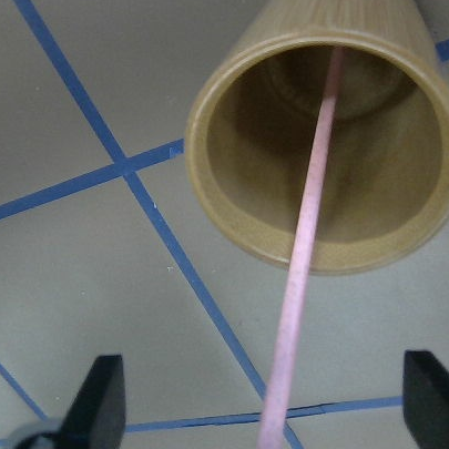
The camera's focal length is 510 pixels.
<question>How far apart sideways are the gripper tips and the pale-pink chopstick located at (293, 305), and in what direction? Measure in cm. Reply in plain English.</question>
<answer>The arm's lateral step to align the jaws with the pale-pink chopstick located at (293, 305) is 0.9 centimetres to the right.</answer>
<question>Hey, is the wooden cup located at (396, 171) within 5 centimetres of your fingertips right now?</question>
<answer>no</answer>
